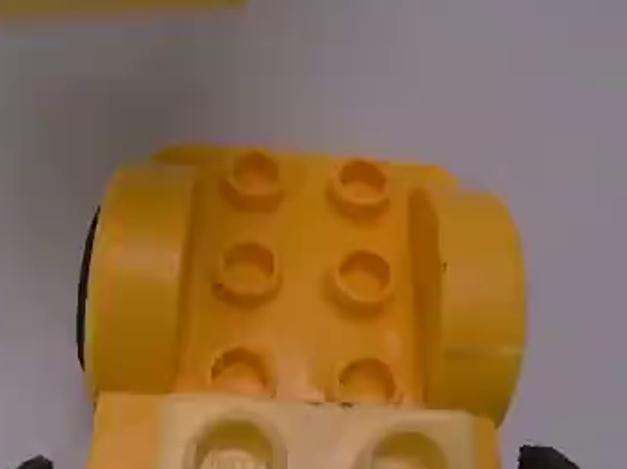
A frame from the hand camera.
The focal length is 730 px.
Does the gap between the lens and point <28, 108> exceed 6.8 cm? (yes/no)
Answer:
Yes.
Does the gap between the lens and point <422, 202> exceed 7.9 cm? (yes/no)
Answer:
Yes.
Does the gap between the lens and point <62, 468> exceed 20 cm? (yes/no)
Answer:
No.
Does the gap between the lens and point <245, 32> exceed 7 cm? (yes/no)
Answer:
Yes.
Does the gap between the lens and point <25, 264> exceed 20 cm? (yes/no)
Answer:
No.
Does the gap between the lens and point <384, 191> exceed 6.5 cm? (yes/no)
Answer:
Yes.
